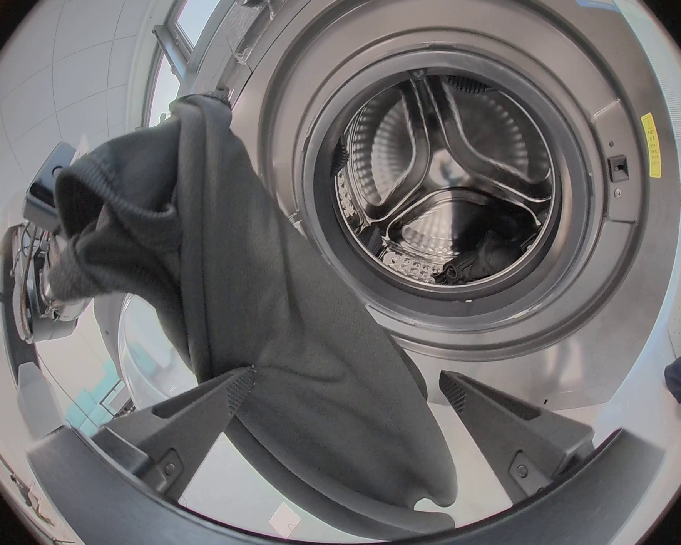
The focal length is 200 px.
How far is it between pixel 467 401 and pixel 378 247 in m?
0.494

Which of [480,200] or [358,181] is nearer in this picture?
[480,200]

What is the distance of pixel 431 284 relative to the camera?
325 millimetres

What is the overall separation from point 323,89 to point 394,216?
400 millimetres

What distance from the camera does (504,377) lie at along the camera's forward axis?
0.248m

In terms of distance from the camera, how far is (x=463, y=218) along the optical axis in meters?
0.427

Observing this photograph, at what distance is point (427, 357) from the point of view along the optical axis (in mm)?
314

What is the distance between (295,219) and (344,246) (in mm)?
87

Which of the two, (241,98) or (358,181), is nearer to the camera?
(241,98)

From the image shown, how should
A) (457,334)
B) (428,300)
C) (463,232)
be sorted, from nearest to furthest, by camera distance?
1. (457,334)
2. (428,300)
3. (463,232)

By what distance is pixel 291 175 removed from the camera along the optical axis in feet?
0.808

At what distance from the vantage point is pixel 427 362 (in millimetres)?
323

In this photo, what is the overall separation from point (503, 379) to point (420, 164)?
1.488 ft

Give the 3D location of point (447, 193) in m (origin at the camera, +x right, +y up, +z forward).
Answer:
(0.244, 0.180, 0.405)

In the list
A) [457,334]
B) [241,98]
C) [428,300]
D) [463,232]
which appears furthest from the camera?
[463,232]

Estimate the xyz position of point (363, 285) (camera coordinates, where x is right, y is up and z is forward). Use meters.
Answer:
(0.036, -0.020, 0.308)

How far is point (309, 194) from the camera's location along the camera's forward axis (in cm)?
24.5

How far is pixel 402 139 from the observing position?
0.389 meters

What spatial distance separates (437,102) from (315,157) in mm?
325

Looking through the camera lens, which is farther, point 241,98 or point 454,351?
point 454,351

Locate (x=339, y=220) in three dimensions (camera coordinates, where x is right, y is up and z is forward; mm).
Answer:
(-1, 85, 322)

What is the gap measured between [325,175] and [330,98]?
104 mm

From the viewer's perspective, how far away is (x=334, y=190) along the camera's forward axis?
0.967ft
